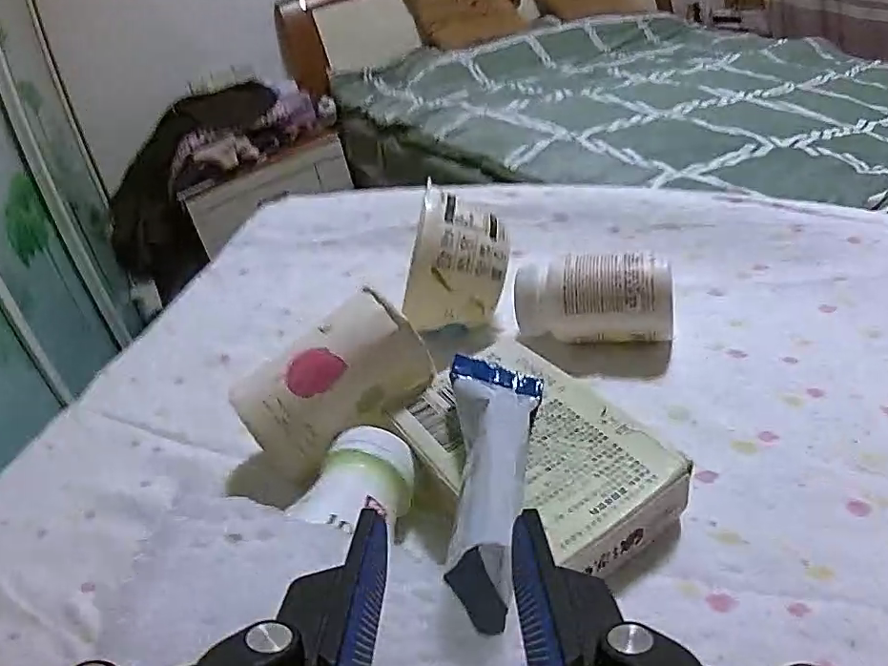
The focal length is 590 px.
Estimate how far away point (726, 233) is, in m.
0.351
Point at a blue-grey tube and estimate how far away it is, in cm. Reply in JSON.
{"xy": [490, 468], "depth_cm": 17.2}
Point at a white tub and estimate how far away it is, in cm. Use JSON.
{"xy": [459, 261], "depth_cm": 30.3}
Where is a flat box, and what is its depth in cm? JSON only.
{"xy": [585, 468], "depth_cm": 21.1}
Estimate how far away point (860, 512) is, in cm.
19.3
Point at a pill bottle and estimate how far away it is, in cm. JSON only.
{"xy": [595, 300], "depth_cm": 28.8}
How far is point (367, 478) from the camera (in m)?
0.223
